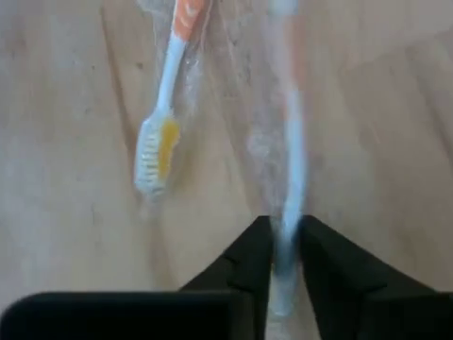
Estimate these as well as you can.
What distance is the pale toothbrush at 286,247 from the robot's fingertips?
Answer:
~1.0 cm
